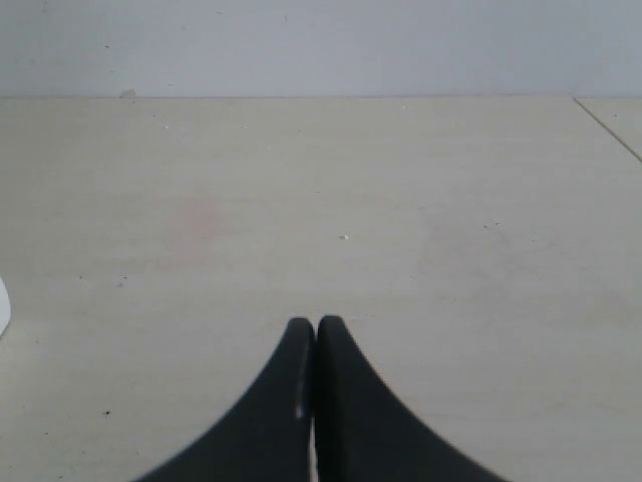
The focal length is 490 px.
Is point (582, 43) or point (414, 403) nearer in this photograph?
point (414, 403)

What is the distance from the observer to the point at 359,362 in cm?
9.4

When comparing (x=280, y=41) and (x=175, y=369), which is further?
(x=280, y=41)

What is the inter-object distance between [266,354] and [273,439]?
10.22 inches

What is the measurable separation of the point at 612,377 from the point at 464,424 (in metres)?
0.104

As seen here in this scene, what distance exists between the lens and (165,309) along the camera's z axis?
1.159 ft

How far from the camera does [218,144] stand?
1.845ft

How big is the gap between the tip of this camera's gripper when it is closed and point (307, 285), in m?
0.254

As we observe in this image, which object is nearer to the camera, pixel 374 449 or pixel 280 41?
pixel 374 449

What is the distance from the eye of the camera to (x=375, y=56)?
0.642m

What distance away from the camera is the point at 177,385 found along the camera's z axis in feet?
0.993

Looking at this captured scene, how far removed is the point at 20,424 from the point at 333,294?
0.678ft

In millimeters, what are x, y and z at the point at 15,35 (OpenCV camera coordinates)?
(-379, -231, 622)

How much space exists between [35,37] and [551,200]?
630mm

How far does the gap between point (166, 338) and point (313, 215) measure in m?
0.173

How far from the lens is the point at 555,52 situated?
64.1cm

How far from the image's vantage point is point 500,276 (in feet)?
1.253

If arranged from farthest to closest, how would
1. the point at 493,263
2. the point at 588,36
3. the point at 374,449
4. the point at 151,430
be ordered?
the point at 588,36 > the point at 493,263 > the point at 151,430 > the point at 374,449

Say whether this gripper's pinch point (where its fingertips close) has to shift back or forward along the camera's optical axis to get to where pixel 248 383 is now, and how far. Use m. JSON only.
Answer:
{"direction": "forward", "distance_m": 0.183}

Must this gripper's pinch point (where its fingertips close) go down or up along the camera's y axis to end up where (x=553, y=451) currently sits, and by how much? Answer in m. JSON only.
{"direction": "down", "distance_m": 0.092}

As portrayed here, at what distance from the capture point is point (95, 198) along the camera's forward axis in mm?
472

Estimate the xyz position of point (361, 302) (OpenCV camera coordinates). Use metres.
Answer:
(0.031, 0.059, 0.359)

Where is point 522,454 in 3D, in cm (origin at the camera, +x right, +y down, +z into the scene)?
(10.9, 12.5, 26.8)

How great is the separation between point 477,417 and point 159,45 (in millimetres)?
563

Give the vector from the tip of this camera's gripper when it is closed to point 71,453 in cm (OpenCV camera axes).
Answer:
(-13.2, 9.2, 14.7)

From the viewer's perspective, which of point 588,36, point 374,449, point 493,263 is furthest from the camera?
point 588,36

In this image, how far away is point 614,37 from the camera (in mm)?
628
